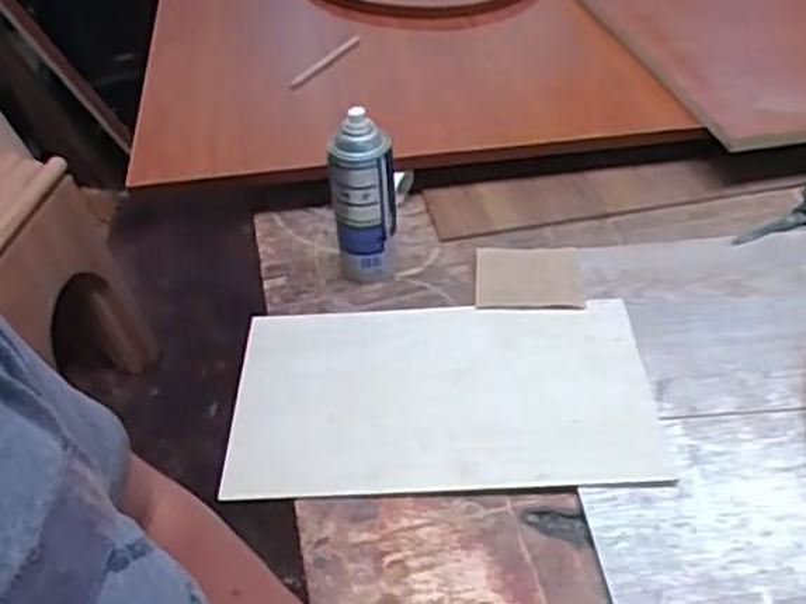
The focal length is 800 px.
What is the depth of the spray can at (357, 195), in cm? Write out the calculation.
Opposite edges: (354, 106), (372, 282)
Physical span ≈ 18.5 cm
Span in pixels = √((372 - 354)² + (282 - 106)²) = 177 px
Depth = focal length · physical span / span in pixels = 800 · 18.5 / 177 = 83.6 cm
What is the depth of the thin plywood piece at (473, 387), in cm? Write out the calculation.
Opposite edges: (231, 422), (656, 401)
Physical span ≈ 39.5 cm
Span in pixels = √((656 - 231)² + (422 - 401)²) = 426 px
Depth = focal length · physical span / span in pixels = 800 · 39.5 / 426 = 74.2 cm
